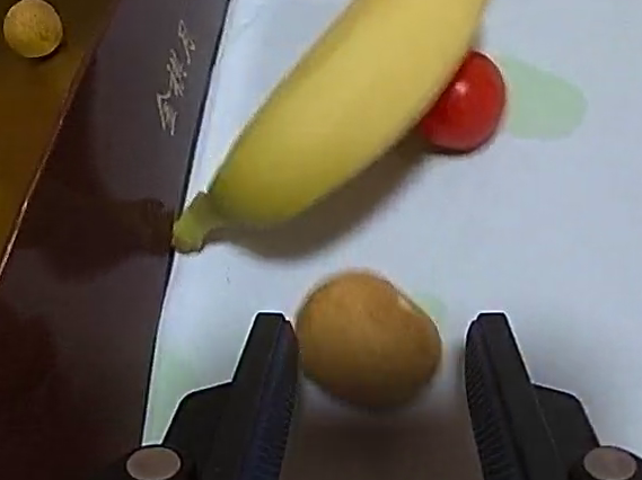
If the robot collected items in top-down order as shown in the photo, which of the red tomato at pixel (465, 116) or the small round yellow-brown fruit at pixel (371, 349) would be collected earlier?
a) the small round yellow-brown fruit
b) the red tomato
b
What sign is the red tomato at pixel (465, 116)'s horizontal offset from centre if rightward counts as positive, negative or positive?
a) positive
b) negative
a
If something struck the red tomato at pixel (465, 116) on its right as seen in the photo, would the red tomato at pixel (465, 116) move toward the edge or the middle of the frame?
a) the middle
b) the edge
a
